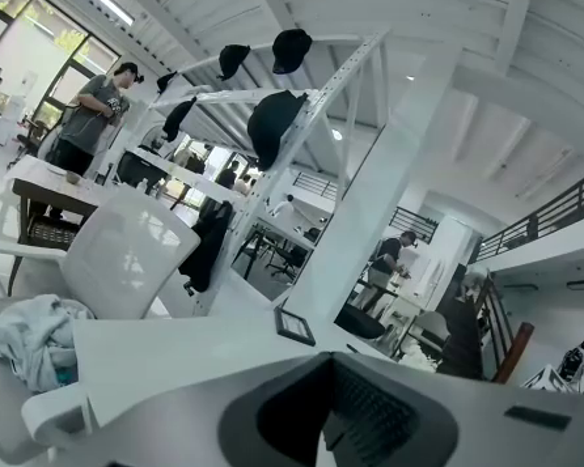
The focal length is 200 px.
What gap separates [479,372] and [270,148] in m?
3.780

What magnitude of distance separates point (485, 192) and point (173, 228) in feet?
21.555

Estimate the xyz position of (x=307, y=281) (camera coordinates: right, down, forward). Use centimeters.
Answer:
(6.6, 22.1, 88.1)

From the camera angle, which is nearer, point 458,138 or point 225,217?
point 225,217

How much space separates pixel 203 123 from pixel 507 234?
589.0 centimetres

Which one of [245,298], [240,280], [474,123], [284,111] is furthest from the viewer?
[474,123]

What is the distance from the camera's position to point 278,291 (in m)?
2.925

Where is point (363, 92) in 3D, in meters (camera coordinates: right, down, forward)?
(0.347, -0.763, 0.897)

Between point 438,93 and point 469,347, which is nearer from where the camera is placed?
point 438,93

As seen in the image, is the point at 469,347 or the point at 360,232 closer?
the point at 360,232

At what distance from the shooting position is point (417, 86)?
0.914 meters

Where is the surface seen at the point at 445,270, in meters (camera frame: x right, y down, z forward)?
(2.060, 0.462, 2.134)

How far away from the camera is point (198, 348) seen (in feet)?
0.936

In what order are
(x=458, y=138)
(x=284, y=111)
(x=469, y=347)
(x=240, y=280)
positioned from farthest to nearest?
(x=458, y=138) → (x=469, y=347) → (x=240, y=280) → (x=284, y=111)

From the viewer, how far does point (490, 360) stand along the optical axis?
5.684 ft

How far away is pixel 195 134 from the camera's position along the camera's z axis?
182.6 cm

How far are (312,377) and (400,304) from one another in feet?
8.867

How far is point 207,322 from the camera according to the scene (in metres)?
0.370

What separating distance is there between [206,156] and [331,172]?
4823 mm

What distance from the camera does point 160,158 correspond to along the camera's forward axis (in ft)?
3.059

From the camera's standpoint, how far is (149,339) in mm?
246

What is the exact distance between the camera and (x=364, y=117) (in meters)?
1.076

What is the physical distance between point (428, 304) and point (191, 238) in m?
2.728
